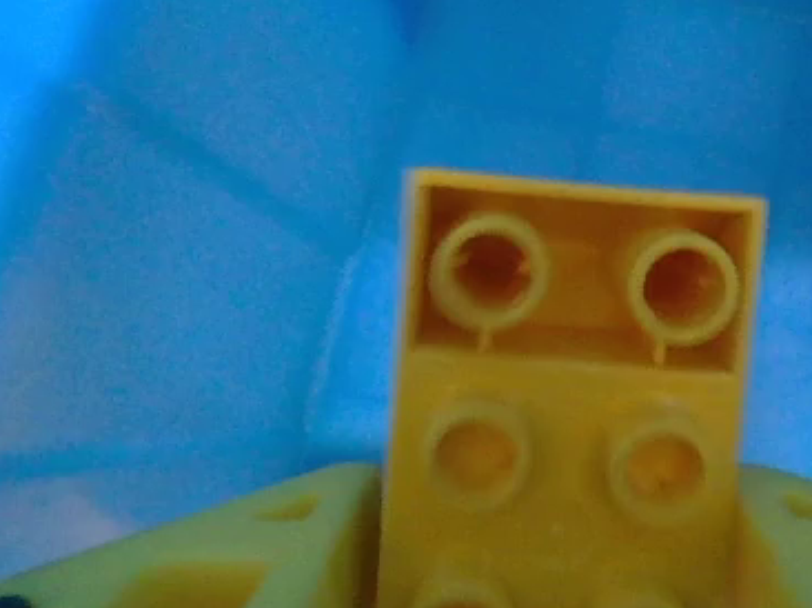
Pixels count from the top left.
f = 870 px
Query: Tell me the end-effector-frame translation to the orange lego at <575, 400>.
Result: Right: 0.2 centimeters, up: 2.0 centimeters and back: 0.6 centimeters.
